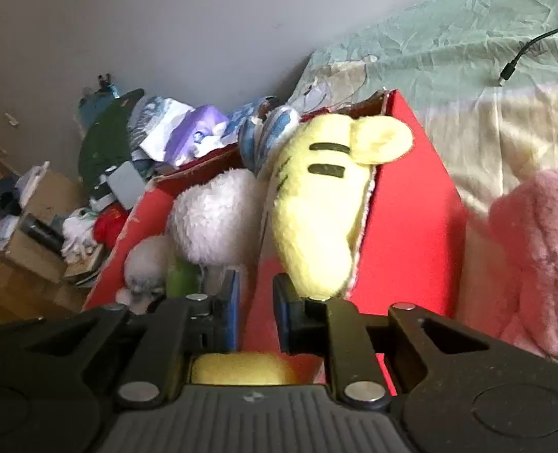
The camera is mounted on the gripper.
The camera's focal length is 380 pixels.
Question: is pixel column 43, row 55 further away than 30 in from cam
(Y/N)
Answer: Y

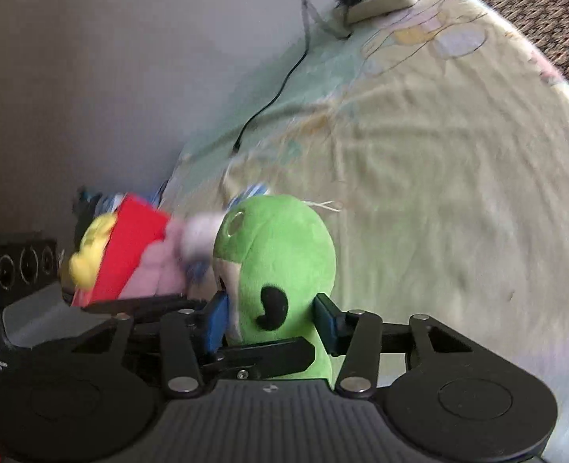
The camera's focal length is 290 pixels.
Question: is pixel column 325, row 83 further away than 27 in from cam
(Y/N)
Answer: N

